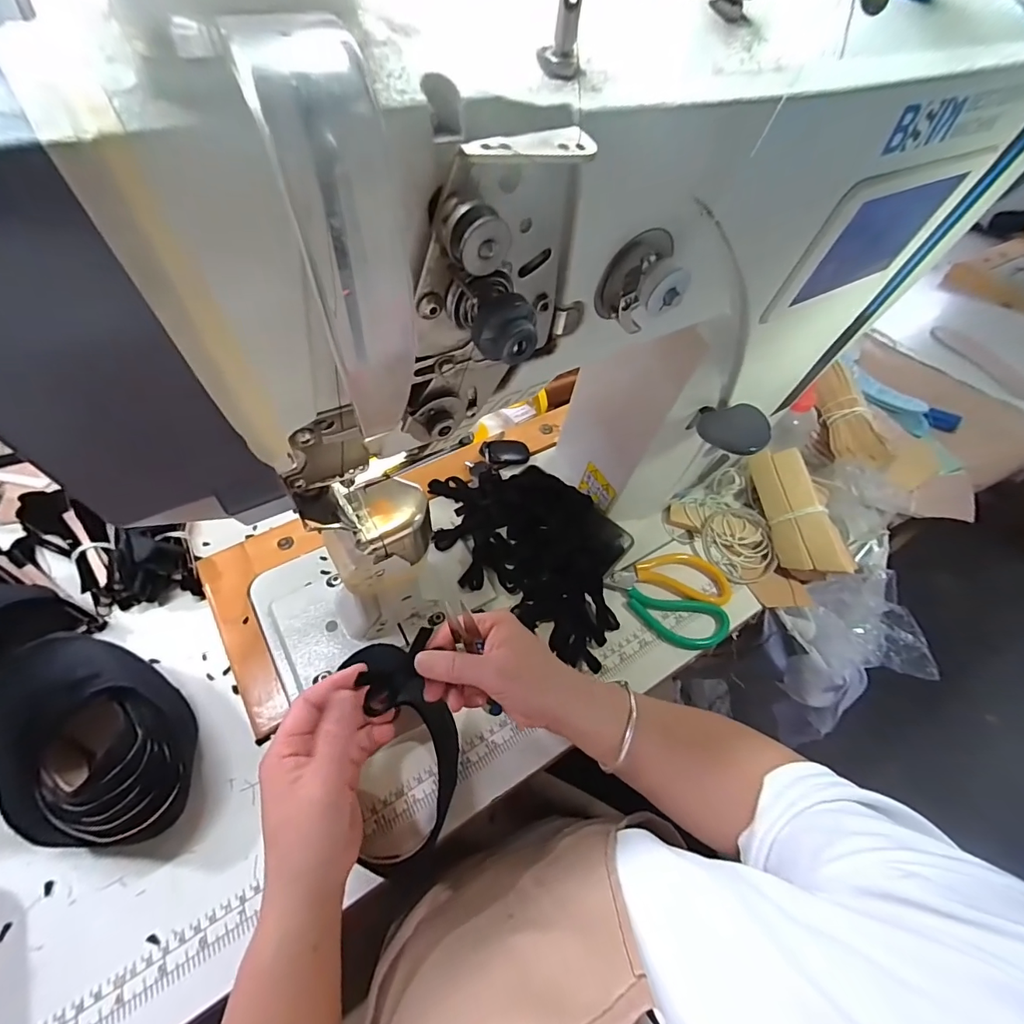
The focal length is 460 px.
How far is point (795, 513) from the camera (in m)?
0.499
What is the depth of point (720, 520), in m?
0.529
